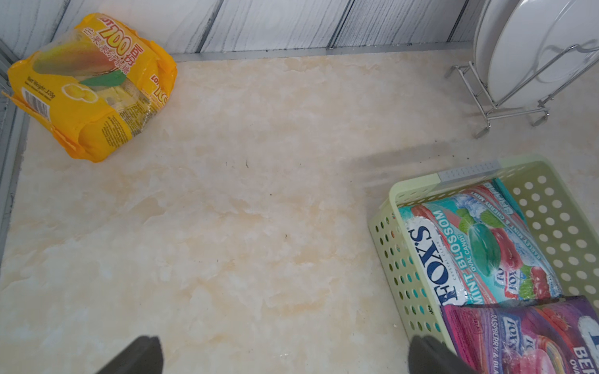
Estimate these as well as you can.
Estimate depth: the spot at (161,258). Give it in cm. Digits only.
29.5

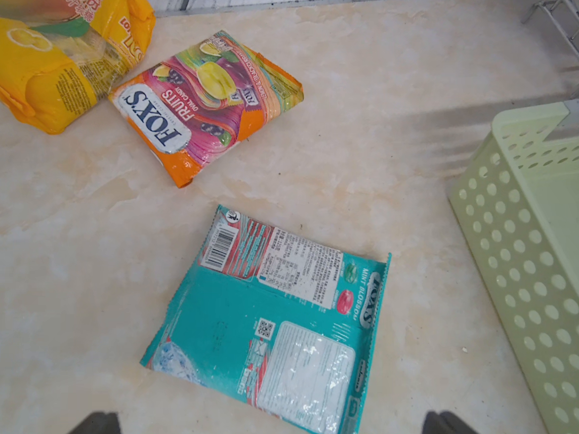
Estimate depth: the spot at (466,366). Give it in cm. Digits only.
26.2

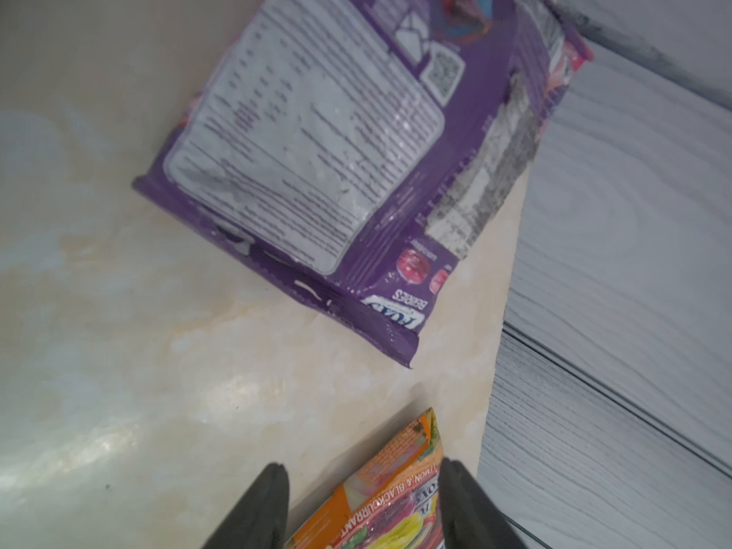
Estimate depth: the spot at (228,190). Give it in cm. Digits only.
9.1

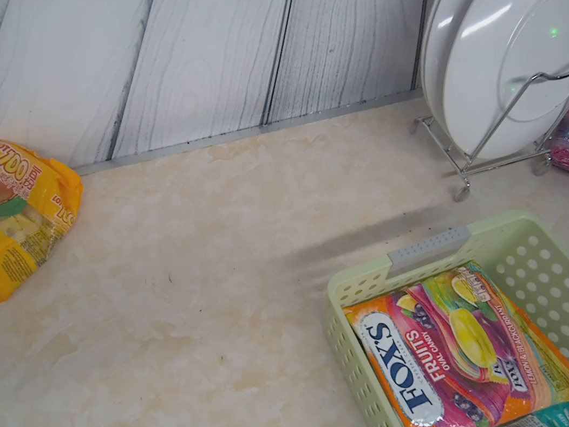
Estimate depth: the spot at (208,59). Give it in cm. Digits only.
46.7

